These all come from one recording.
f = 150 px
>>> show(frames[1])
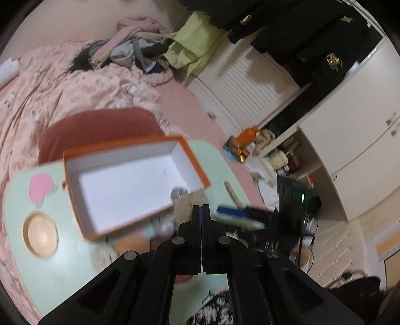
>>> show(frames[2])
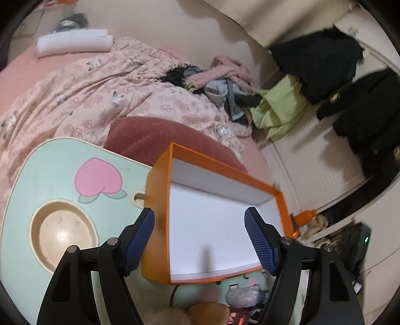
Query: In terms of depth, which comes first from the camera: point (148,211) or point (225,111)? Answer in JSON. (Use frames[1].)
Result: {"value": "point (148,211)"}
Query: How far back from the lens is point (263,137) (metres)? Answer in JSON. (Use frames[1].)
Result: {"value_m": 0.824}
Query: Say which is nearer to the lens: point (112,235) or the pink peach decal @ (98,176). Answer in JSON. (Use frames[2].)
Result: {"value": "point (112,235)"}
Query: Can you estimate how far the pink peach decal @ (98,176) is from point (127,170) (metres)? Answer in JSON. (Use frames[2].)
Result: {"value_m": 0.039}
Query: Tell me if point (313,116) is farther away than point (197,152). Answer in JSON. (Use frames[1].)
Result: {"value": true}
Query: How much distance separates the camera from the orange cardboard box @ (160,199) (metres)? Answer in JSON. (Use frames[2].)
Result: {"value_m": 0.138}
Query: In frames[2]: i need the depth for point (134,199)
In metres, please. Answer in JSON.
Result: {"value_m": 0.164}
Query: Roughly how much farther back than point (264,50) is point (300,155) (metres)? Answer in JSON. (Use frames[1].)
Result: {"value_m": 0.367}
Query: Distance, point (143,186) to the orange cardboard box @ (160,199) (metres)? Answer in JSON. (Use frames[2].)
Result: {"value_m": 0.056}
